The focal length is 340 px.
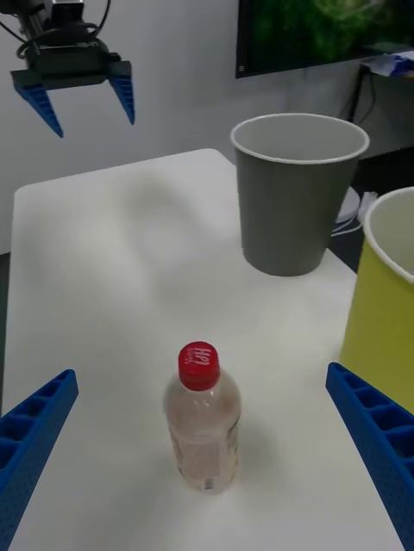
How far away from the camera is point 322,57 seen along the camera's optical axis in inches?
63.26

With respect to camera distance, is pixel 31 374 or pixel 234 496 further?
pixel 31 374

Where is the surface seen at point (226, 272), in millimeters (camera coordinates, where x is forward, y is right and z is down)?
(641, 43, -11)

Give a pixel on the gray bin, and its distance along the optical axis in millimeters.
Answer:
(293, 206), 507 millimeters

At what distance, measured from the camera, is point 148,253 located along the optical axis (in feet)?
2.277

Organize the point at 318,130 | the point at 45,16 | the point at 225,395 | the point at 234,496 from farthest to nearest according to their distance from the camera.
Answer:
the point at 318,130 → the point at 45,16 → the point at 234,496 → the point at 225,395

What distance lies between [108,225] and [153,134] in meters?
1.271

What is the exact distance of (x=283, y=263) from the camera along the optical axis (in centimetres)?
60.3

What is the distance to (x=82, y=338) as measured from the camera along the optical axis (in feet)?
1.731

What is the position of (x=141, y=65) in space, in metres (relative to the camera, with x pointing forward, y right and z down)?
(1.612, -0.300, -1.028)

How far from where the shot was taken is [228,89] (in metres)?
1.858

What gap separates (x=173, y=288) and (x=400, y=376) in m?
0.381

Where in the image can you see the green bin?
(385, 311)

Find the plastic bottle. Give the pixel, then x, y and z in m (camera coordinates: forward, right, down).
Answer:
(203,417), at (0.262, 0.000, 0.107)

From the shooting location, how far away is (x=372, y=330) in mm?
350

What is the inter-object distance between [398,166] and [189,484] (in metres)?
2.908

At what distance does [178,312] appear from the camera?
57.1cm

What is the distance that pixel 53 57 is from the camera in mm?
469

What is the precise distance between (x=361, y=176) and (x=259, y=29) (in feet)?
4.787

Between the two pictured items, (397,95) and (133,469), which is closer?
(133,469)
